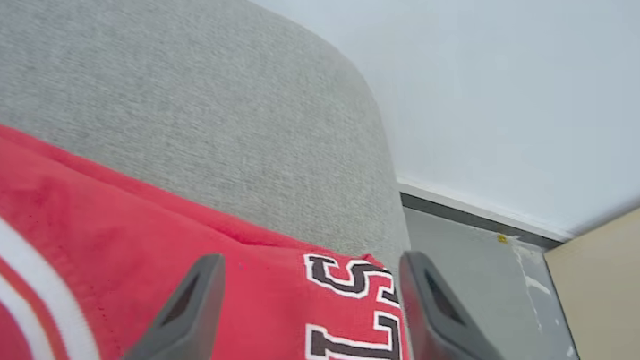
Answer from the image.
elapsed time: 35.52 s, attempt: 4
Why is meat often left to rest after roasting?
Resting helps the meat keep more of its juices when it is cut.
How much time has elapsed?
The elapsed time is 35.52 seconds.
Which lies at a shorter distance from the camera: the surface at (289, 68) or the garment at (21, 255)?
garment at (21, 255)
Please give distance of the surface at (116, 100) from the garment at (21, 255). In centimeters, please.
10.9
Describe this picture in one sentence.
Two gripper fingers are over a red piece of clothing with white stripes and black-and-white lettering, lying on grey upholstery with a pale wall and grey floor beyond.
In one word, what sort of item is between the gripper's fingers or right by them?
Clothing
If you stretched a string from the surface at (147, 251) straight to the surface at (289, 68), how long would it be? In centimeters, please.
20.3
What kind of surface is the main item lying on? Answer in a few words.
A grey fabric-covered seat or cushion
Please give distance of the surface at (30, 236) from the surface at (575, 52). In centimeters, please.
61.7
